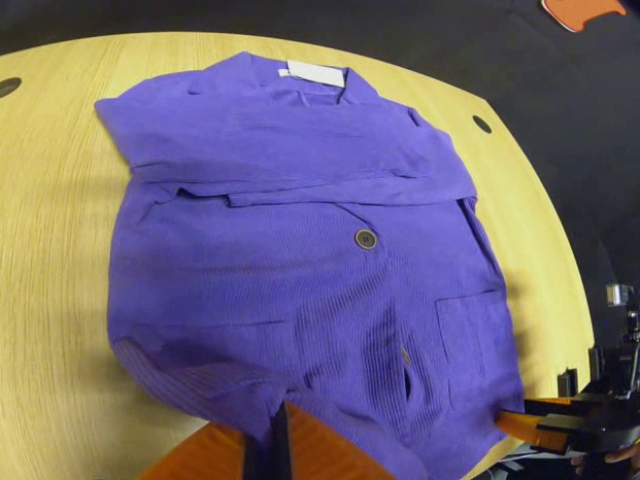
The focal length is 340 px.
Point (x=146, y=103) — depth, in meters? The camera is 0.319 meters from point (x=146, y=103).
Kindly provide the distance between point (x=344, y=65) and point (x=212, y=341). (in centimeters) That's roughly 53.8 centimeters.
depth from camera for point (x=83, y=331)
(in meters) The camera is 0.204 meters from point (x=83, y=331).
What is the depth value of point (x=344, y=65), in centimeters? 51.0 centimeters.
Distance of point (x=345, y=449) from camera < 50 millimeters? no
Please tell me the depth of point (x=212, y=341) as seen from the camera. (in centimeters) It's about 24.2 centimeters away.
